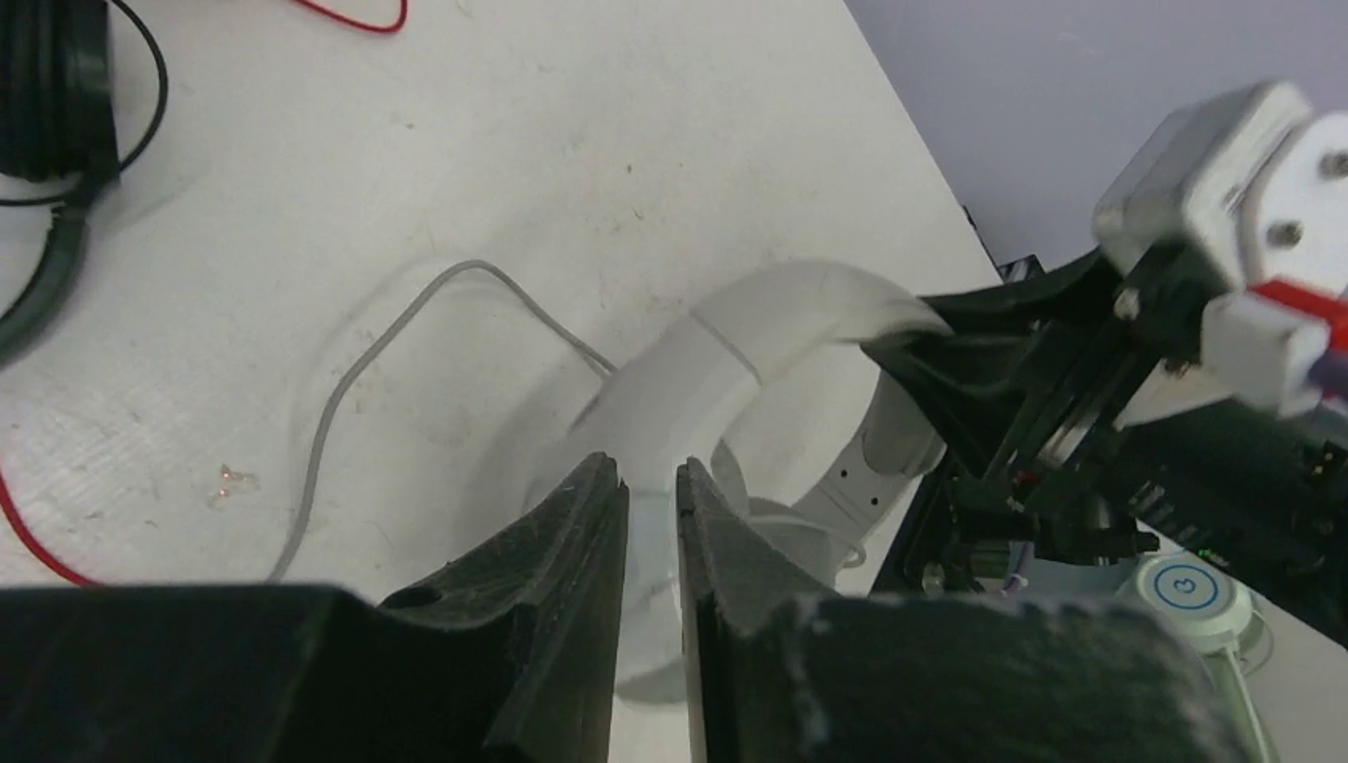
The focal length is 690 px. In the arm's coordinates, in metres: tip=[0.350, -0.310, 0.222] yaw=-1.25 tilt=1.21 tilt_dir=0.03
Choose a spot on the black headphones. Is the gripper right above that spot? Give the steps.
Black headphones: at (58, 131)
Going straight down, the gripper lands at: (385, 506)
Offset right in the picture ≈ -0.127 m
Offset up in the picture ≈ 0.110 m
Picture right, in the arm's axes = (cos(yaw), sin(yaw)) = (cos(-1.25), sin(-1.25)) = (0.315, -0.949)
Picture up, in the arm's axes = (-sin(yaw), cos(yaw)) = (0.949, 0.315)
Move = offset right × picture right + offset up × picture up = -0.127 × (0.315, -0.949) + 0.110 × (0.949, 0.315) = (0.064, 0.155) m
New position = tip + move = (0.350, -0.310) + (0.064, 0.155) = (0.414, -0.155) m
Length of the move = √(0.064² + 0.155²) = 0.168 m
Lined up (within 0.02 m)? 0.168 ≥ 0.02, so no
